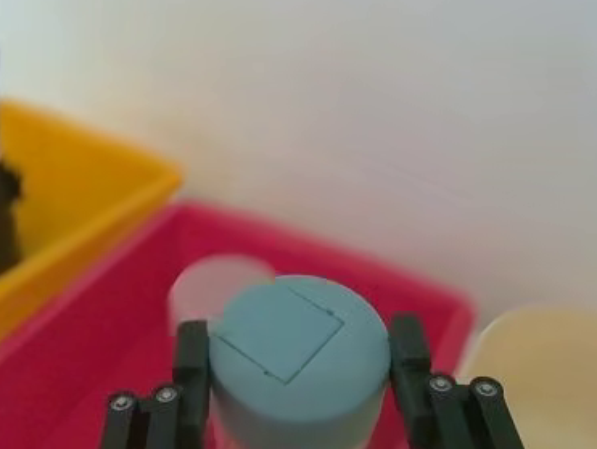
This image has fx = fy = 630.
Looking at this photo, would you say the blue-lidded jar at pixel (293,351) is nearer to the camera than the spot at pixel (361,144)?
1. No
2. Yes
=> 2.
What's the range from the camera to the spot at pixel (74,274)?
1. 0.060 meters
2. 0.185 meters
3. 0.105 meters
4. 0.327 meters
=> 4.
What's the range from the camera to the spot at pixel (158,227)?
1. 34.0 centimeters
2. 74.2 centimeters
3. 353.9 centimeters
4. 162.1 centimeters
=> 1.
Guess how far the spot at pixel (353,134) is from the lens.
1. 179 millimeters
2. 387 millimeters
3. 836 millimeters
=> 2.
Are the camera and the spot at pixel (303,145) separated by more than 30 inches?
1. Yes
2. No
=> 2.
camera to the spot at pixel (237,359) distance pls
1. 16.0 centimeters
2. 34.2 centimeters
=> 1.
